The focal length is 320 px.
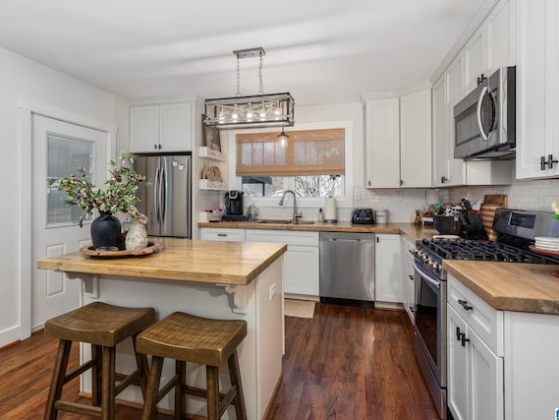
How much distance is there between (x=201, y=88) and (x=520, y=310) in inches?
138

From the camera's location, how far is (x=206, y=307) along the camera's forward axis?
177cm

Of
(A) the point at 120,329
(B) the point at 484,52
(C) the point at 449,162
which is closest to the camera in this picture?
(A) the point at 120,329

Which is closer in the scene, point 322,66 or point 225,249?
point 225,249

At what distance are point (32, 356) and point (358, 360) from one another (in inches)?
101

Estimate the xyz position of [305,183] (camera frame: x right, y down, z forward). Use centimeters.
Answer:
(35, -37, 446)

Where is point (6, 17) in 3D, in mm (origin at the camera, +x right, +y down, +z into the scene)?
(-1914, -1348, 2197)

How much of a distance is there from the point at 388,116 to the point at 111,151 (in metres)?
3.33

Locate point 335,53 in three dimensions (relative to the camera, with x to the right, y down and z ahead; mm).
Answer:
(481, -1352, 2794)

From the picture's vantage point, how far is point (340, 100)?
4.12 m

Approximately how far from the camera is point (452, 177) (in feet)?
9.48

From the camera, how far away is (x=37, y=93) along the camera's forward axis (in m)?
2.95

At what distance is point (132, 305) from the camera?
74.7 inches

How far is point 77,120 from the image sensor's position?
332 cm

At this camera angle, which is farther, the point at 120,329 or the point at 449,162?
the point at 449,162

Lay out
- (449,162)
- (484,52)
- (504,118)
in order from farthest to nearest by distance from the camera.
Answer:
(449,162), (484,52), (504,118)

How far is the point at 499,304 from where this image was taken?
1.16 meters

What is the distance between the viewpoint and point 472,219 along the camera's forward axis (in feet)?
8.37

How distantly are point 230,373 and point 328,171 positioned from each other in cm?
312

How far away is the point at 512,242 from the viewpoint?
7.17 ft

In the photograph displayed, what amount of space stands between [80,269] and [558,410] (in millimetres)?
2091

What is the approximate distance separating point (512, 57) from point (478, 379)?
5.66 feet
